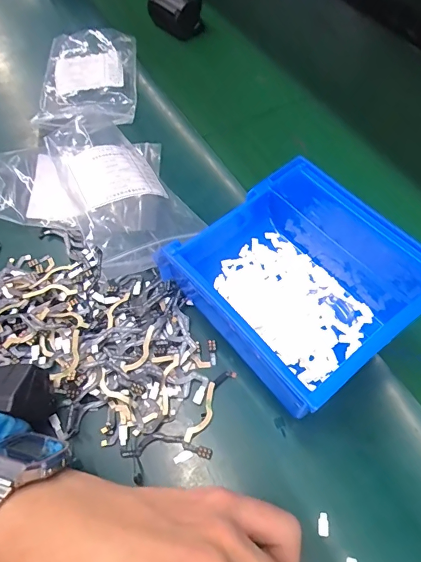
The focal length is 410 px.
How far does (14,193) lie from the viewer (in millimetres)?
334

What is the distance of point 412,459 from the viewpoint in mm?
229

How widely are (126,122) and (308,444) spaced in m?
0.325

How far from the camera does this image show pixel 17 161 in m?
0.373

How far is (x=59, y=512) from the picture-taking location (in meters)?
0.172

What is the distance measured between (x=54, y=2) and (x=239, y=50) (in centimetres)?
29.0

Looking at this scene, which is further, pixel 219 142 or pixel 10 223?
pixel 219 142

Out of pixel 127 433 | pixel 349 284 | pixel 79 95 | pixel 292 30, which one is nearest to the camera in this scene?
pixel 127 433

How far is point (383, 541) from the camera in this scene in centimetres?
21.2

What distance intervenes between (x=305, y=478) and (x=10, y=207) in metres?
0.292

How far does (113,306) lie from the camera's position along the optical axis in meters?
0.290

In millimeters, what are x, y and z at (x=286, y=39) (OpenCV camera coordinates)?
(111, -353, 605)

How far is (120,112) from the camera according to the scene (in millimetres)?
406

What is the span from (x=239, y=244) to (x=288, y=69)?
45.9cm

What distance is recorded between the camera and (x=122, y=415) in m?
0.253

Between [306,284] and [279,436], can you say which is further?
[306,284]

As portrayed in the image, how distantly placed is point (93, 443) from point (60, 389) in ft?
0.129

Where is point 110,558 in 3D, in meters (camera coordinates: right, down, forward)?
(-0.037, 0.102, 0.152)

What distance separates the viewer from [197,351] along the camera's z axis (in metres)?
0.270

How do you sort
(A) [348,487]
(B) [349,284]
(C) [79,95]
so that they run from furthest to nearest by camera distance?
(C) [79,95]
(B) [349,284]
(A) [348,487]

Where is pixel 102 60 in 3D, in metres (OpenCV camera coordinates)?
(-0.115, -0.234, 0.438)

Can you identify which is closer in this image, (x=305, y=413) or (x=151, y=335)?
(x=305, y=413)

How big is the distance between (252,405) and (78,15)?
0.673 meters
